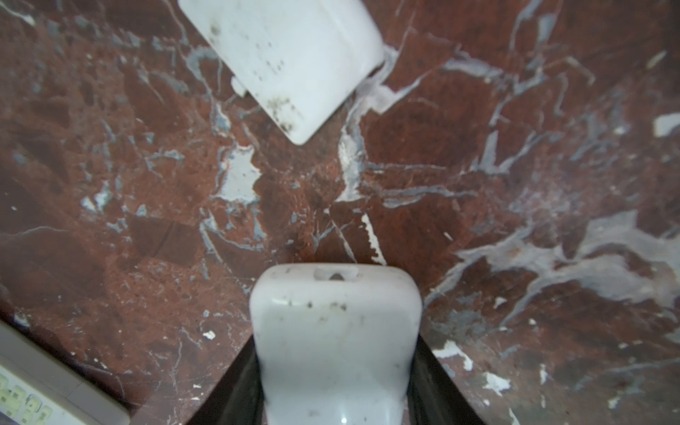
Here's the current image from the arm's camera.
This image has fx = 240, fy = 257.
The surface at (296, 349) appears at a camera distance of 7.3 cm.
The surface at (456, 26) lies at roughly 5.9 cm from the camera.
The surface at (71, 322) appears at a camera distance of 13.0 cm.
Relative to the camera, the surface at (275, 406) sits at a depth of 8.4 cm.
